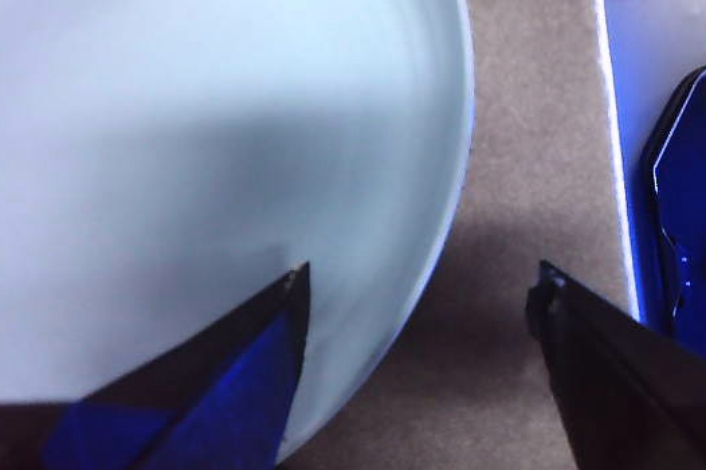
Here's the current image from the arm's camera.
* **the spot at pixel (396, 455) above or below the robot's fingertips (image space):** below
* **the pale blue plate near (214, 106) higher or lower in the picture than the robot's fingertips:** higher
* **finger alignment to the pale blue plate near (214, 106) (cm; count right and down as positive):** (-6.7, -2.0)
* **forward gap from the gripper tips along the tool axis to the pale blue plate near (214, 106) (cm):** 7.4
